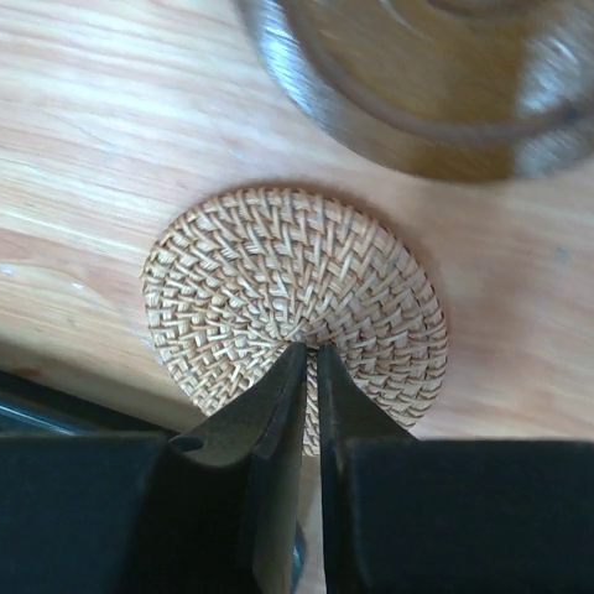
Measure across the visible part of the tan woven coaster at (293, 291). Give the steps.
Real size: about 9.3 cm
Edges: (144, 293), (441, 312)
Apparent size = sqrt((441 - 144)^2 + (312 - 293)^2) = 298 px
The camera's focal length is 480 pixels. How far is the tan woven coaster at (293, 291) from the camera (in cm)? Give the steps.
Distance = focal length * real size / apparent size = 480 * 9.3 / 298 = 15.0 cm
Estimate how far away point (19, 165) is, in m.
0.15
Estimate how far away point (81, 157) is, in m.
0.14
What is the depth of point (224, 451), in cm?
7.1
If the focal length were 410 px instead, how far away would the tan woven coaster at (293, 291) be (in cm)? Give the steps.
Distance = focal length * real size / apparent size = 410 * 9.3 / 298 = 12.8 cm
